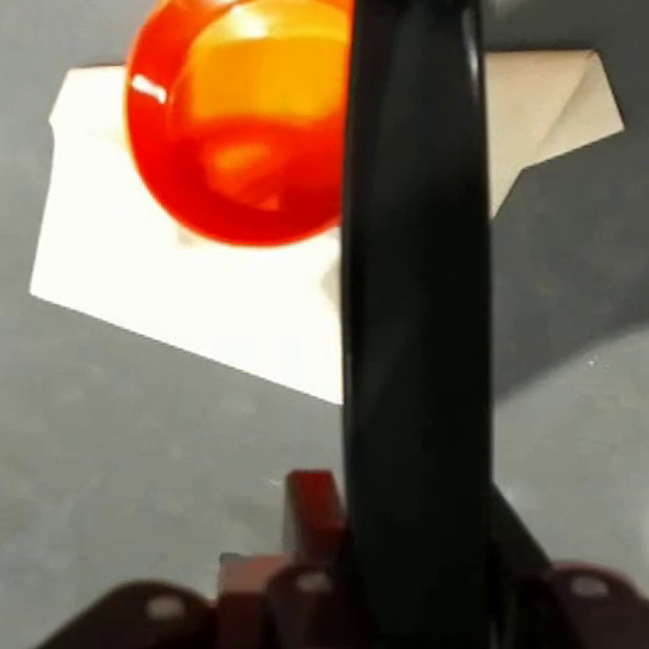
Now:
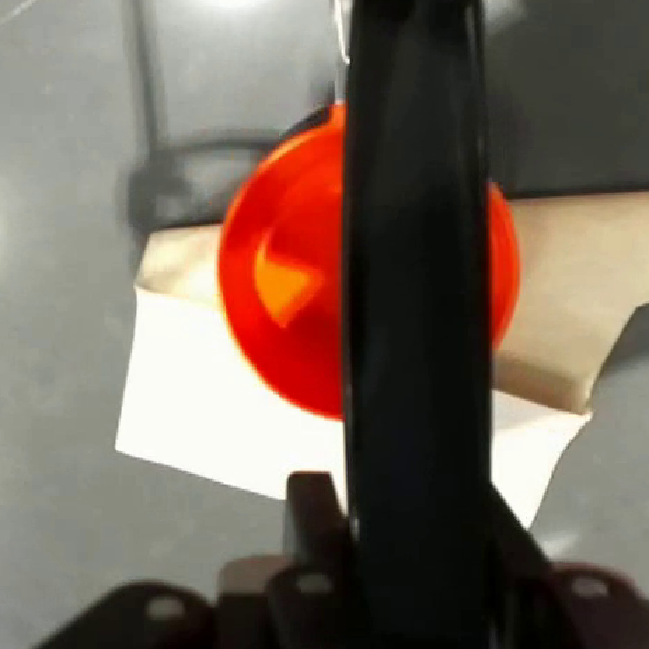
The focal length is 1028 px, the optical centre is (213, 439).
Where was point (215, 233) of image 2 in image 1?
[121, 73]
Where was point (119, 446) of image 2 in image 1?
[34, 290]
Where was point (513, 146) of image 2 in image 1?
out of view
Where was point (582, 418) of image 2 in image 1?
hidden
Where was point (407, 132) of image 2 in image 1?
moved
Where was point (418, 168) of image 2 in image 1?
moved
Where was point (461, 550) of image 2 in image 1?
on the gripper
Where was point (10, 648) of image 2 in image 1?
out of view
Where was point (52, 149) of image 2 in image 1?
out of view
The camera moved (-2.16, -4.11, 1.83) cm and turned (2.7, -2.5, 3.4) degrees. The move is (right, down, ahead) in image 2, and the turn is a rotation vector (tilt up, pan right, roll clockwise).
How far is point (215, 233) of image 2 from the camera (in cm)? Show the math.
Match in image 1: (121, 73)
Lens distortion: small
Corrected for the turn = (121, 73) rotated by (-2.7, 2.5, -3.4) degrees = (147, 132)
Parallax in y = 132 - 233 = -101 px
Pixels from centre = 132 - 439 = -307 px
Depth = (focal length * move down - pixels from centre * move ahead) / parallax = (1028 * (-4.11) - (-307) * 1.83) / (-101) = (-4225.08 - (-561.81)) / (-101) = -3663.27 / (-101) = 36.3 cm
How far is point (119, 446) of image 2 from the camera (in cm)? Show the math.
Match in image 1: (34, 290)
Lens distortion: small
Corrected for the turn = (34, 290) rotated by (-2.7, 2.5, -3.4) degrees = (74, 349)
Parallax in y = 349 - 446 = -97 px
Pixels from centre = 349 - 439 = -90 px
Depth = (focal length * move down - pixels from centre * move ahead) / parallax = (1028 * (-4.11) - (-90) * 1.83) / (-97) = (-4225.08 - (-164.7)) / (-97) = -4060.38 / (-97) = 41.9 cm
